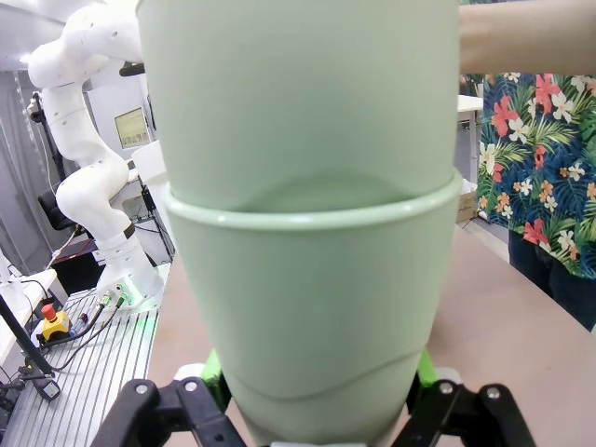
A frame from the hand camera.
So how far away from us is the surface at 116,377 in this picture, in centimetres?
Roughly 62.1 cm.
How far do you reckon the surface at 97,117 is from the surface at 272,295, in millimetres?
I'd say 4012 mm.
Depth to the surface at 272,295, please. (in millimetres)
Looks like 68 mm.
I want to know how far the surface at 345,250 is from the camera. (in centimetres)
6.1 cm, roughly.
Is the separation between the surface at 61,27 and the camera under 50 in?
no
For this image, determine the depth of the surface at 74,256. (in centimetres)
Close to 194.7 cm.
